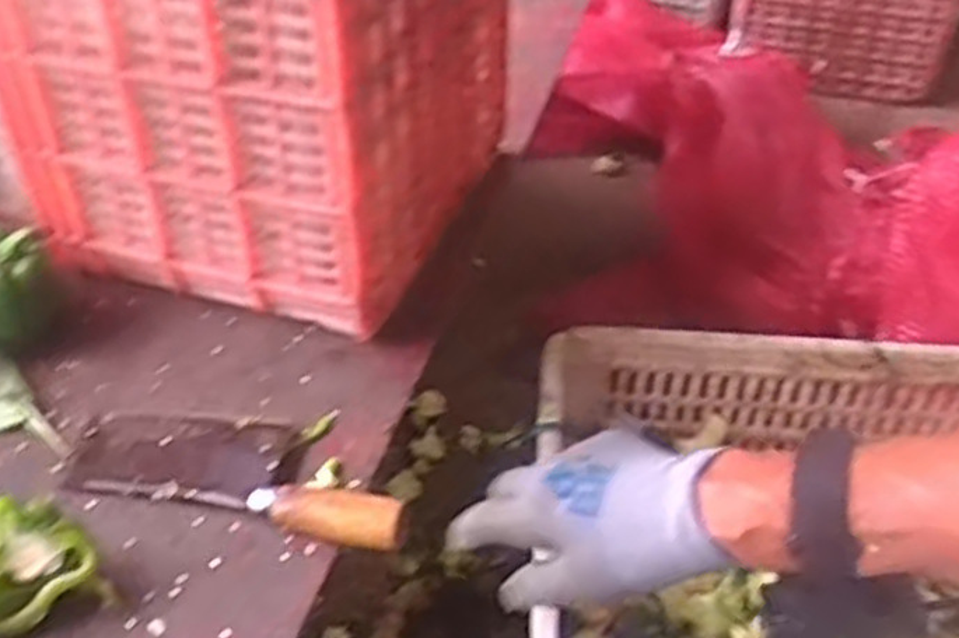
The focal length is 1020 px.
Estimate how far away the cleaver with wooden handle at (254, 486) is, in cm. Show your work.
Endpoints: (79, 437), (405, 506)
Real size ≈ 21.7 cm
Apparent size = √((405 − 79)² + (506 − 437)²) = 333 px
Depth = focal length × real size / apparent size = 1020 × 21.7 / 333 = 66.5 cm
